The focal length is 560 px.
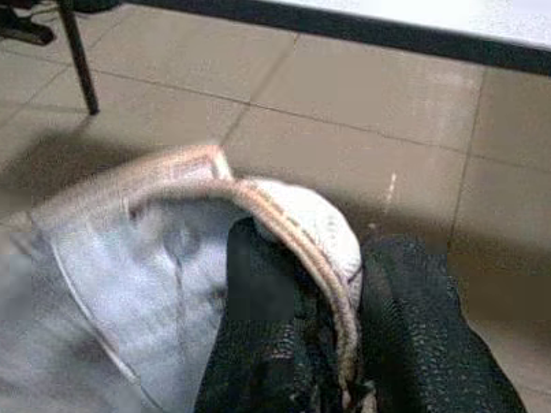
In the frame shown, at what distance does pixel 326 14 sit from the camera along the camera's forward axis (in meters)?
0.271

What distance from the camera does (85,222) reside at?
0.104 m

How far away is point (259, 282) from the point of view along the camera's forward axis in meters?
0.071

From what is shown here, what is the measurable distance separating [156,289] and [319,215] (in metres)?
0.041

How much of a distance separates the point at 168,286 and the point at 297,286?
0.042 m

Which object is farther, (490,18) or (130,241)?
(490,18)

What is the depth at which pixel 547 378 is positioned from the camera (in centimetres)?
88.0

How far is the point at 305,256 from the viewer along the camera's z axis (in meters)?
0.073

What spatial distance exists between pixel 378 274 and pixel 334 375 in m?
0.014

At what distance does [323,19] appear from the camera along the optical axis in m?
0.273

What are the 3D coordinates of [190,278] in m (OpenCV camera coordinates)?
(-0.016, 0.013, 0.103)

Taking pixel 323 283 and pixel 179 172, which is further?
pixel 179 172

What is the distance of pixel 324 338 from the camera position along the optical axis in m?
0.068

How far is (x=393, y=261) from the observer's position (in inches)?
2.90

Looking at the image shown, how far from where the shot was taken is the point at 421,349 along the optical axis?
0.202 ft

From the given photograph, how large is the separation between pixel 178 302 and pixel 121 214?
2.0 centimetres

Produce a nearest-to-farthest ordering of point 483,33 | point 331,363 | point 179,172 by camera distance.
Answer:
1. point 331,363
2. point 179,172
3. point 483,33

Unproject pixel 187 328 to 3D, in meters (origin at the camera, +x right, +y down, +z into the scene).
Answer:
(-0.017, 0.023, 0.106)

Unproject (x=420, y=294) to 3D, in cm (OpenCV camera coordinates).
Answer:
(1.8, 1.1, 6.8)

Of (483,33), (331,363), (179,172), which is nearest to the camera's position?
(331,363)
